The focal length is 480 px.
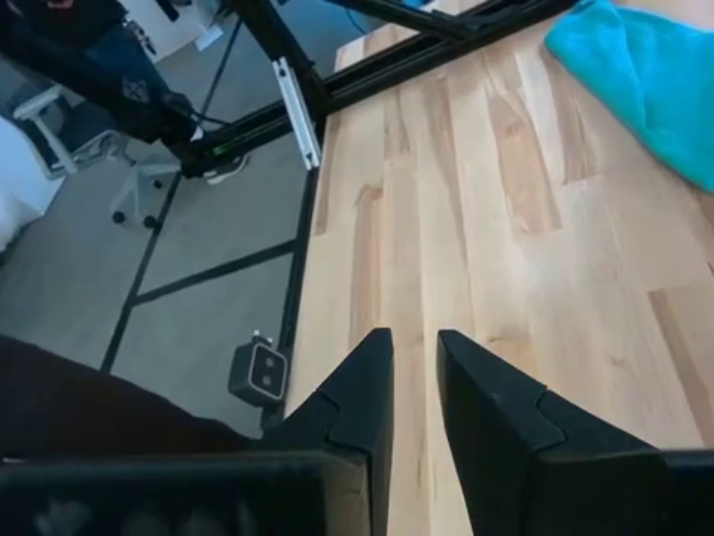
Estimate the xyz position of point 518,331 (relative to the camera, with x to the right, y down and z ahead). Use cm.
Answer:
(12.9, 5.0, 38.0)

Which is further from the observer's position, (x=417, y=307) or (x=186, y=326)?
(x=186, y=326)

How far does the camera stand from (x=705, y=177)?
1.160 ft

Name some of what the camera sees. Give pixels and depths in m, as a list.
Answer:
- table [502, 268]: 0.421 m

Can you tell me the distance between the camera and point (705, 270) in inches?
13.06

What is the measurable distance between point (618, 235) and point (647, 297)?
0.201ft

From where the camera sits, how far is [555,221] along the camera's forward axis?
41.9cm

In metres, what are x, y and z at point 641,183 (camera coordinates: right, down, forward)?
(0.240, -0.071, 0.396)

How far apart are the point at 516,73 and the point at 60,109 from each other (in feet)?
8.67

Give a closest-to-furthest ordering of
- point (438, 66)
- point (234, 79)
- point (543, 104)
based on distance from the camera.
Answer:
point (543, 104)
point (438, 66)
point (234, 79)

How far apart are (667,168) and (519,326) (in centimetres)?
18.4

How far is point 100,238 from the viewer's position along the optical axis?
3024mm

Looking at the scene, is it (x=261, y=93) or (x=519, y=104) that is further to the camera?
(x=261, y=93)

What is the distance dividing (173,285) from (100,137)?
2.809ft

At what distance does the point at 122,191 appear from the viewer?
313.7 centimetres

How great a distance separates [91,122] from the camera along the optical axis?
2.53m

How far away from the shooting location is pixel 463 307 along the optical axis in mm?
418

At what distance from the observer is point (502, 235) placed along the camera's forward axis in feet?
1.45
